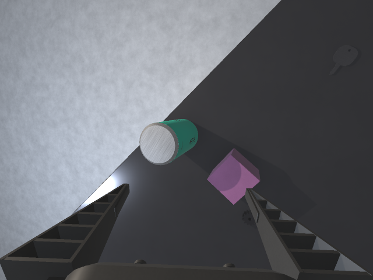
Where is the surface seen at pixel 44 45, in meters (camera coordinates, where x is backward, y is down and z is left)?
(-1.327, -0.645, 0.973)

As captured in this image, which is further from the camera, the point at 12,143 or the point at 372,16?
the point at 12,143

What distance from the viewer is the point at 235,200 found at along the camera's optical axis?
32.9 cm

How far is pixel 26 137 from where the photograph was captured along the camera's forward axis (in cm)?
151.9

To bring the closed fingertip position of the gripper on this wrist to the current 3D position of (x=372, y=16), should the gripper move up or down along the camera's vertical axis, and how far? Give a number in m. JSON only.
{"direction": "up", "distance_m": 0.223}

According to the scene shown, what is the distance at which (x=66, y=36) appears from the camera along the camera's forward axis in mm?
1260

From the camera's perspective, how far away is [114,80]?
1.196 m

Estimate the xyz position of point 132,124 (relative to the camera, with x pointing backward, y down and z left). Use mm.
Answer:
(-1202, -96, 331)

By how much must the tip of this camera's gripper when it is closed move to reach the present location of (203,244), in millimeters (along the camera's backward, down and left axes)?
(-275, 192, -36)

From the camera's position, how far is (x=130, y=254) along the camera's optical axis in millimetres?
500

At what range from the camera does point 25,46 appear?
1382mm

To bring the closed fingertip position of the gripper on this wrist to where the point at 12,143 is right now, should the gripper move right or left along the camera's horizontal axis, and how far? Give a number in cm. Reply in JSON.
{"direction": "left", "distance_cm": 142.4}

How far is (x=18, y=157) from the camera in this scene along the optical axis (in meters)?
1.585

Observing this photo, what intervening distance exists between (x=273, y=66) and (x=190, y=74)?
0.756 m

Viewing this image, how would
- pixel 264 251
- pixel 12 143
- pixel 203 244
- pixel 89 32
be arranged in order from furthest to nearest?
1. pixel 12 143
2. pixel 89 32
3. pixel 203 244
4. pixel 264 251

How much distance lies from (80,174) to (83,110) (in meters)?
0.465

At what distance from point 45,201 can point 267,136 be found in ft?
6.015

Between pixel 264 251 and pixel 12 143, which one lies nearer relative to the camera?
pixel 264 251

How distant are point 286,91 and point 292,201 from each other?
200 mm

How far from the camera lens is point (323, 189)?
0.340 metres

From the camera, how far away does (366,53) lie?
0.294m

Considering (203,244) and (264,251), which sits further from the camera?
(203,244)

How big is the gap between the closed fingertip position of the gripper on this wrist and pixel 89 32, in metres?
1.398

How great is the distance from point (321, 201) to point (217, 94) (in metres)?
0.268

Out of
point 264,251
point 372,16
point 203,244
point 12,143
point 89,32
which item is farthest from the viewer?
point 12,143

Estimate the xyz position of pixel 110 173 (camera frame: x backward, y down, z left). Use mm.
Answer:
(-1314, 224, 517)

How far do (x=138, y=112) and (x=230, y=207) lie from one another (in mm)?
919
